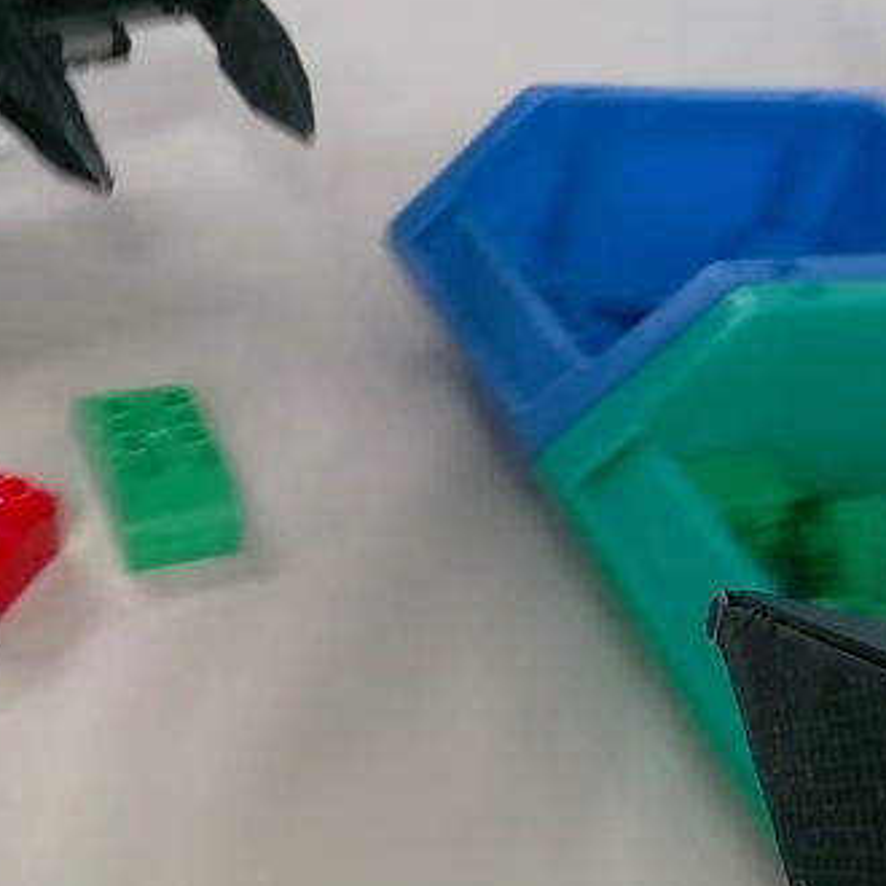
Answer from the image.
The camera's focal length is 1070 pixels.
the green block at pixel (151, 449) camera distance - 27.9 cm
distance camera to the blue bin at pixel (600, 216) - 35.6 cm
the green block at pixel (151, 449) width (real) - 3.2 cm
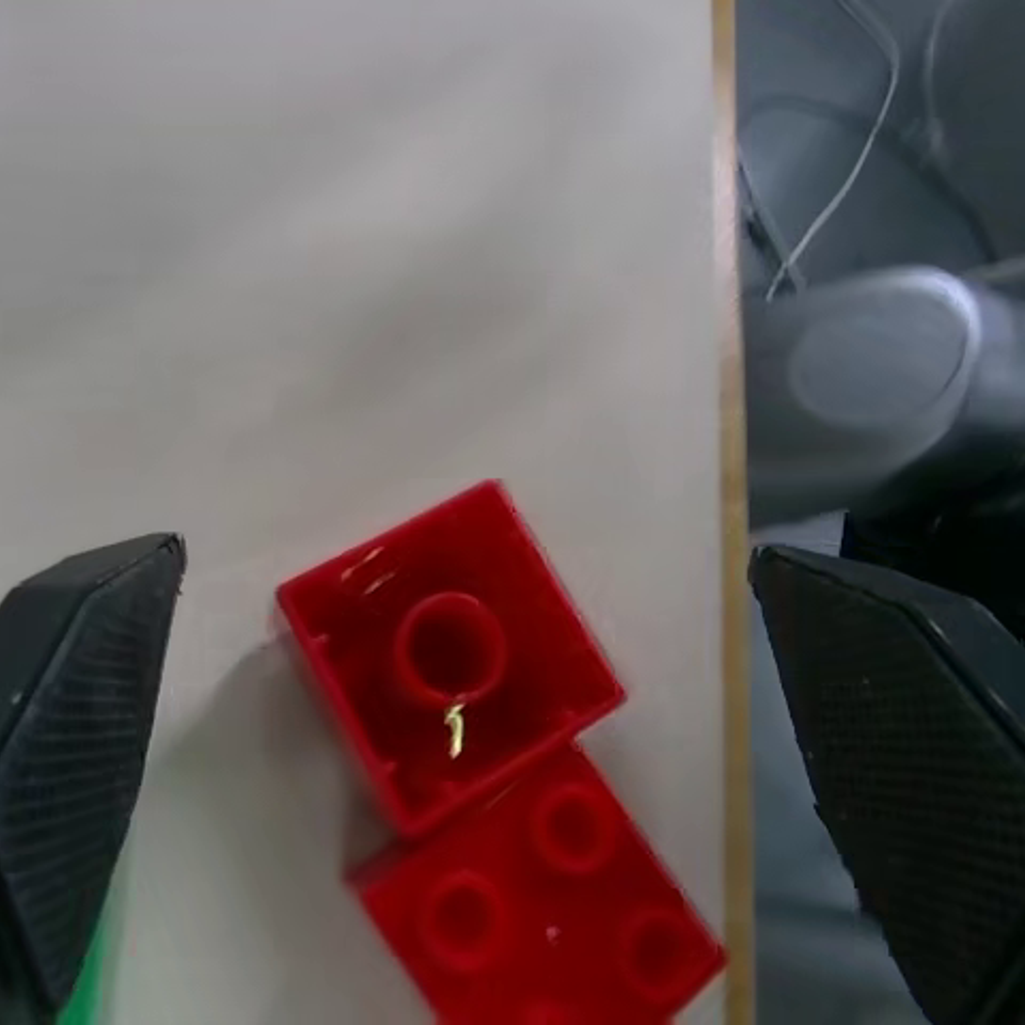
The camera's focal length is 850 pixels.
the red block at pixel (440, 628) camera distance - 10.8 cm
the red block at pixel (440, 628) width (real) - 3.2 cm
